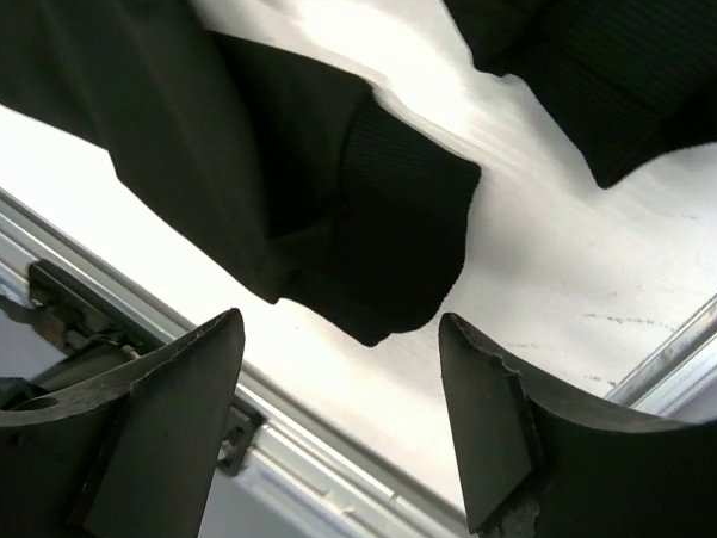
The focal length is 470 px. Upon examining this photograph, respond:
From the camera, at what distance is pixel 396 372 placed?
238 mm

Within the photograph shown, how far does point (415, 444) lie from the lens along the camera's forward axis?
0.253m

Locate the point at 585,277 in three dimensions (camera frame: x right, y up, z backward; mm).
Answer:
(87, -3, -179)

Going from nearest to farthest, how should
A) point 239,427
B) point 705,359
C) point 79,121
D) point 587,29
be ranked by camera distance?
1. point 587,29
2. point 705,359
3. point 79,121
4. point 239,427

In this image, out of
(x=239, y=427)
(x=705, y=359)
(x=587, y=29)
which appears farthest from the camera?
(x=239, y=427)

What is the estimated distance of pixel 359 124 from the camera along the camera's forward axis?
182 mm

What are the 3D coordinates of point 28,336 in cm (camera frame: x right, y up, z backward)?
(-27.4, -5.6, -38.3)

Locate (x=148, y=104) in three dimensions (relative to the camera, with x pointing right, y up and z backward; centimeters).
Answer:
(-8.9, 7.0, -19.7)

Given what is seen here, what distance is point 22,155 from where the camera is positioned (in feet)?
0.943

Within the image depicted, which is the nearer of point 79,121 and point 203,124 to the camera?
point 203,124

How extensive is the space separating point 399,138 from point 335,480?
0.218 meters

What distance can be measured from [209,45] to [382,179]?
0.083 meters

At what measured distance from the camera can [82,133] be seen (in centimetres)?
24.7

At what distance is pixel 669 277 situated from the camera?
0.547 ft

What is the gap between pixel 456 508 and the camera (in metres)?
0.263

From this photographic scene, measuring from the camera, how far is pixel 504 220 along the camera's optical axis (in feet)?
0.601

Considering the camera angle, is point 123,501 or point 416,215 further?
point 416,215

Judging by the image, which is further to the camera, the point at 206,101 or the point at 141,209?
the point at 141,209

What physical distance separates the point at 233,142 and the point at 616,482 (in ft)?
0.543

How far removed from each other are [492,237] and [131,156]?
0.541 ft

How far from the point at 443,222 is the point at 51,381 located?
239 mm

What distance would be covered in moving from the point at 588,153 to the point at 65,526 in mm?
145

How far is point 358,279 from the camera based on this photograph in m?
0.194
